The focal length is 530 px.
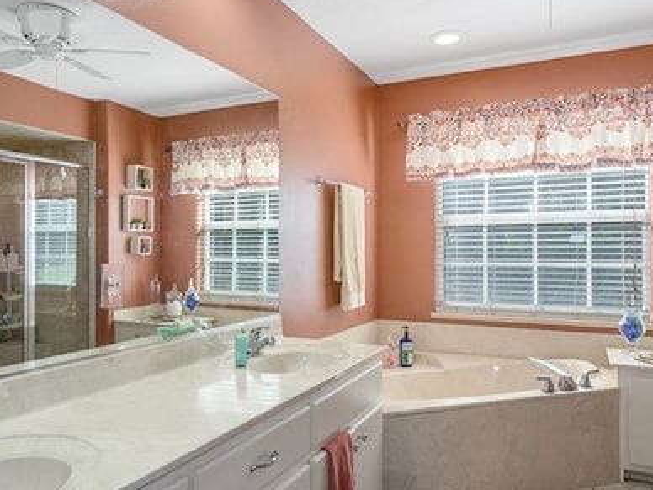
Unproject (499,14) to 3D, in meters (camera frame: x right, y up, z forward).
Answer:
(0.94, 1.26, 2.94)

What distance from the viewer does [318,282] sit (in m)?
3.17

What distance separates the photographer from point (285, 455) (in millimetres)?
1623

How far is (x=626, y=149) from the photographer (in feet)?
10.6

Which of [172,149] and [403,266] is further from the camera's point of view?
[403,266]

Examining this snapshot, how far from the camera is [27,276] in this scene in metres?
1.51

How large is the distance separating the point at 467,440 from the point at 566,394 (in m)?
0.60

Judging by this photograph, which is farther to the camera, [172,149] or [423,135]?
[423,135]

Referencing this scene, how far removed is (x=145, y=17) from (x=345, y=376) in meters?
1.54

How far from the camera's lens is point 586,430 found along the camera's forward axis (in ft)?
9.31

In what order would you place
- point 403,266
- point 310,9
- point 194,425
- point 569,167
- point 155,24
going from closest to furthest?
point 194,425 → point 155,24 → point 310,9 → point 569,167 → point 403,266

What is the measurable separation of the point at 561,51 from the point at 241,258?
2.48 metres

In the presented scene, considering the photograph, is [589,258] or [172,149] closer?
[172,149]

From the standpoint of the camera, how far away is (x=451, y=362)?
11.5 ft

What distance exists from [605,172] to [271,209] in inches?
85.9

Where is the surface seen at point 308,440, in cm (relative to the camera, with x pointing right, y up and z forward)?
(-6, -66, 177)

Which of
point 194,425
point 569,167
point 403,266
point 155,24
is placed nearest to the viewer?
point 194,425

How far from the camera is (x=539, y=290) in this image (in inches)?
141

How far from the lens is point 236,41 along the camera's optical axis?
94.7 inches

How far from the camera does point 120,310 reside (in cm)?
185

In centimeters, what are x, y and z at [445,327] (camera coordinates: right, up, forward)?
(84, -59, 377)

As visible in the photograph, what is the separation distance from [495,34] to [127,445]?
3.02 m

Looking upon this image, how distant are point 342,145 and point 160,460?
8.51 ft
